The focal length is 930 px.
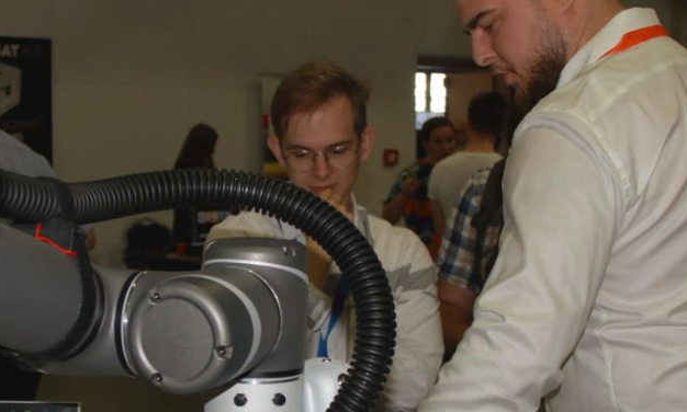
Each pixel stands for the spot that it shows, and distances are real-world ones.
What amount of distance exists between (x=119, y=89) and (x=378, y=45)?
2.03 metres

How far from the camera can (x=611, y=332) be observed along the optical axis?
1.20 m

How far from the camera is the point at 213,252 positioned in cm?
64

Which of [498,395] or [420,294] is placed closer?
[498,395]

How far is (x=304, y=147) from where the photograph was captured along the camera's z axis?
1760 millimetres

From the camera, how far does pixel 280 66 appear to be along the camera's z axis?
7.04 metres

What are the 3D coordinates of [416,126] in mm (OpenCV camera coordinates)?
(591, -644, 7554)

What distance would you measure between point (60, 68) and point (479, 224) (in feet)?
15.6

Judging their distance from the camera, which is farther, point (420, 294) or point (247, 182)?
point (420, 294)

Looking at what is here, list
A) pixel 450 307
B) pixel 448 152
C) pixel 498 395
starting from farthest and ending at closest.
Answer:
pixel 448 152
pixel 450 307
pixel 498 395

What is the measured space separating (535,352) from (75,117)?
5.89 metres

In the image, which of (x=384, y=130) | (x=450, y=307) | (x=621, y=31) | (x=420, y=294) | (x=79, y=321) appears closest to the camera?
(x=79, y=321)

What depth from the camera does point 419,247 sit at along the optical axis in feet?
5.74

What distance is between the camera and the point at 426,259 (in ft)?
5.73

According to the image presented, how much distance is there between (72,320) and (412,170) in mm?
5242

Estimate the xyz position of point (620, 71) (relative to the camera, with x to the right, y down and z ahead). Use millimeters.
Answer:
(369, -179, 1242)

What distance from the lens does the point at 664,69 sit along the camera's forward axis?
1.26m

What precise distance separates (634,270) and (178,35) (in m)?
5.97

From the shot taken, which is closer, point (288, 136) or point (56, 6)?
point (288, 136)

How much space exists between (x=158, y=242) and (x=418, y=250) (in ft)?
16.0

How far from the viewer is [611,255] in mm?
1191

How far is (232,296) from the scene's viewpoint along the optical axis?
1.87ft

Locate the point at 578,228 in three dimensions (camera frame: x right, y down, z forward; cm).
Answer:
(28, 3, 111)
